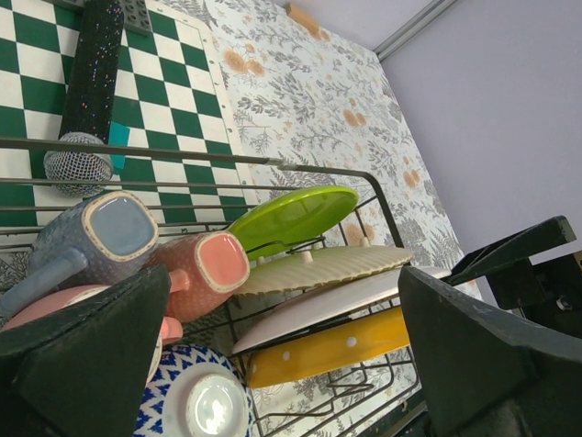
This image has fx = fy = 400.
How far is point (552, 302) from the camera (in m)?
0.309
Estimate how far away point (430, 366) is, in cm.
11.4
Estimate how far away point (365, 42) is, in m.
0.944
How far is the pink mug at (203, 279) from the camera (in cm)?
28.9
